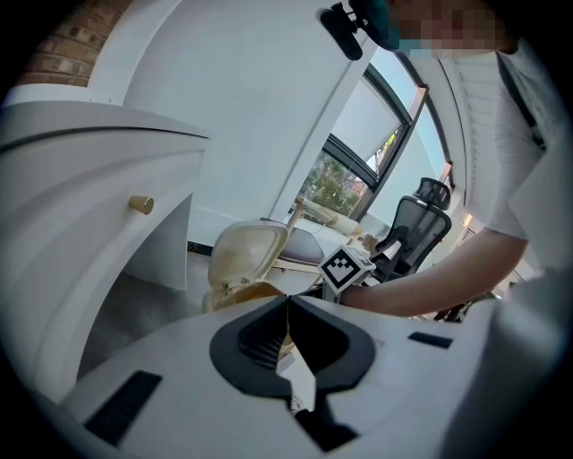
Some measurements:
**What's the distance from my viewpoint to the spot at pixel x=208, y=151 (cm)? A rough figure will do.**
57 centimetres

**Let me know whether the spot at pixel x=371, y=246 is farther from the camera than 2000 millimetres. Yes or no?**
No

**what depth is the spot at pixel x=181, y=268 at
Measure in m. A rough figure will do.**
0.51 metres

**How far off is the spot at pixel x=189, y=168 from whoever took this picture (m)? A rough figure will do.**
0.24 metres

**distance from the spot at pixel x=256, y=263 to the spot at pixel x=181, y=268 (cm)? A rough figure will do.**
43 centimetres

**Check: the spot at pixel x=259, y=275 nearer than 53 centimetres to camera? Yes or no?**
Yes

